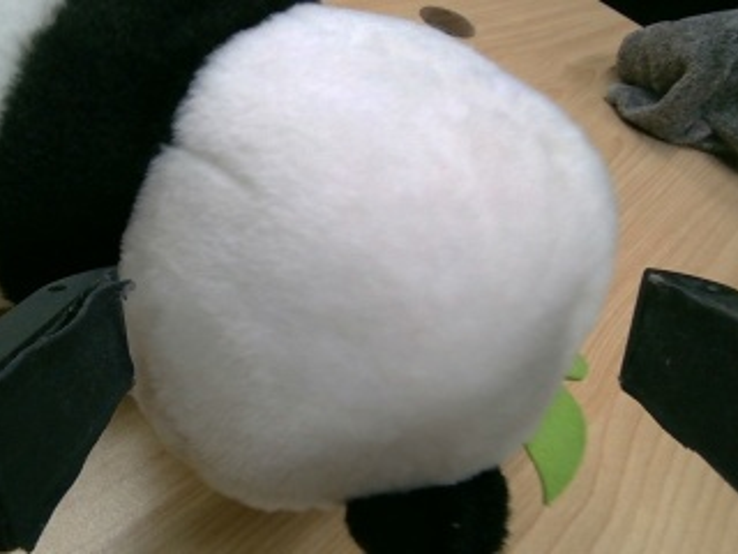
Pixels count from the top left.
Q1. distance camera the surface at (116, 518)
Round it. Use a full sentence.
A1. The camera sees the surface at (116, 518) at a depth of 14cm.

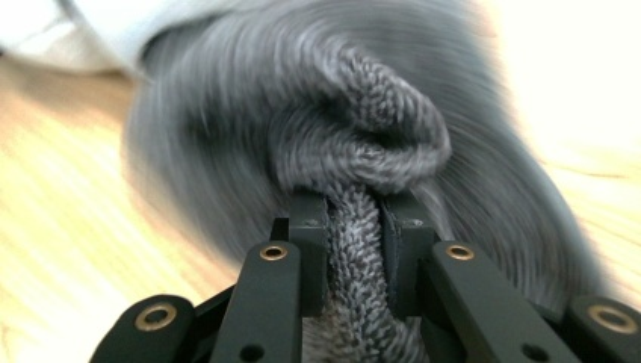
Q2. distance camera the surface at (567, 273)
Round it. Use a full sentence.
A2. The camera sees the surface at (567, 273) at a depth of 10cm.

